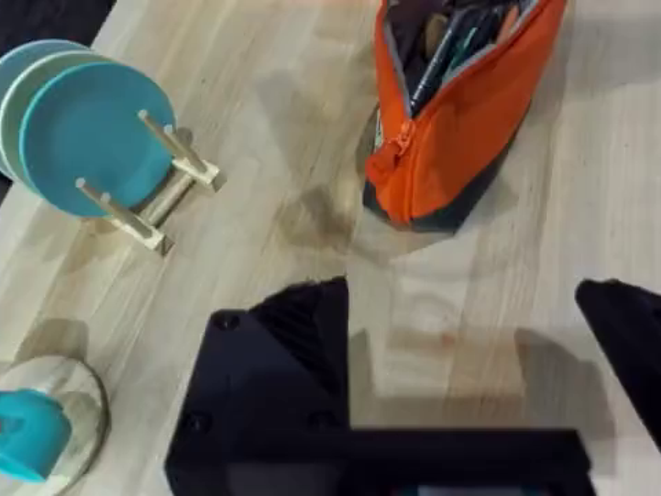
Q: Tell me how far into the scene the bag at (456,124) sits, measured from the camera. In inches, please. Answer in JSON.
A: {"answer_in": 12.7}
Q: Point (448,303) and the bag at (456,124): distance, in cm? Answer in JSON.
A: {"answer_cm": 12.1}
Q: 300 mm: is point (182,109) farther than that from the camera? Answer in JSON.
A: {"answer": true}
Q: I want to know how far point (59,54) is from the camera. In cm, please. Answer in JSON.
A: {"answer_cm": 34.4}
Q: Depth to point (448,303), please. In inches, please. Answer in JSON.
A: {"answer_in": 13.7}
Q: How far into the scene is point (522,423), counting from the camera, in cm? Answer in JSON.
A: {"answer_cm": 31.0}
